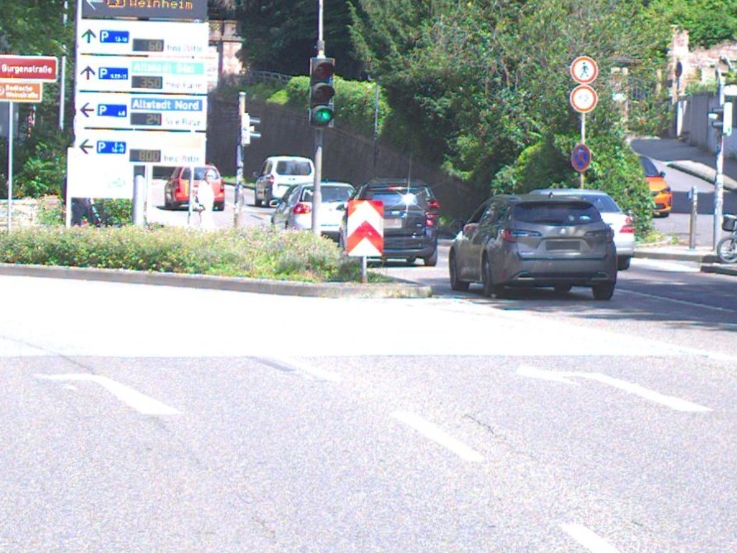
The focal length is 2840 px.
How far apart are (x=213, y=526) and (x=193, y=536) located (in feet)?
1.30

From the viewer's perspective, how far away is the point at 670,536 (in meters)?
12.1

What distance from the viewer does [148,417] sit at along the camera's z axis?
701 inches

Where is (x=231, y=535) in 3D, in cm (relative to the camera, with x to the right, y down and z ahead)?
(-58, 109, 1207)

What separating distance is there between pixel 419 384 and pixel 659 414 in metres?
2.73

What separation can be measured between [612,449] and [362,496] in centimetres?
273

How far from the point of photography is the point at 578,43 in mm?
63076

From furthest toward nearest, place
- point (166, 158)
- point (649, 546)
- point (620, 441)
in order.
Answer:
point (166, 158) > point (620, 441) > point (649, 546)

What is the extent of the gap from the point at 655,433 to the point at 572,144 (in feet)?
153

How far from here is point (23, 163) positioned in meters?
68.0

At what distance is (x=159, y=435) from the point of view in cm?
1668

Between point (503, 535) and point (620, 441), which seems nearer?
point (503, 535)

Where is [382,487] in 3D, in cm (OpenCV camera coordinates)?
(7, 103, 1404)

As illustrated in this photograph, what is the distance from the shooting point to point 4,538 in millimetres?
11794

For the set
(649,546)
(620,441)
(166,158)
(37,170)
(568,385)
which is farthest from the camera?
(37,170)

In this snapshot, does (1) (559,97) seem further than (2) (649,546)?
Yes

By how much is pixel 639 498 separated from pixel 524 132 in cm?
5691

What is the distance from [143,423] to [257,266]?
79.7 ft

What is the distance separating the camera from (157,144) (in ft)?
152

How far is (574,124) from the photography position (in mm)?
63138

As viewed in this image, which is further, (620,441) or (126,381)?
(126,381)

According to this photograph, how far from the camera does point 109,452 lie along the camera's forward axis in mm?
15683

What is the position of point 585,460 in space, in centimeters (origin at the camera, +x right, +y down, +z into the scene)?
(117, 98, 1535)
